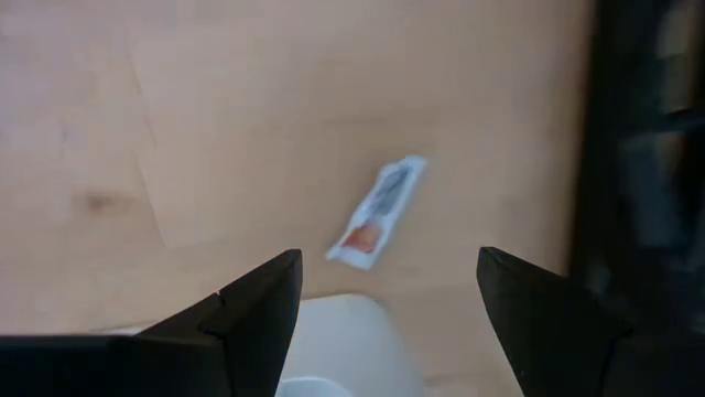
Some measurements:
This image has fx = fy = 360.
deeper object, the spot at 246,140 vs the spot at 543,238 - the spot at 543,238
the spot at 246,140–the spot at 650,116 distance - 17.6 centimetres
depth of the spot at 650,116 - 15.1 centimetres
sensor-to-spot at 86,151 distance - 15.7 centimetres
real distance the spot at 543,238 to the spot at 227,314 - 18.1 centimetres
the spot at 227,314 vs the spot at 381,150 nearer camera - the spot at 227,314
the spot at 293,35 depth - 15.1 centimetres
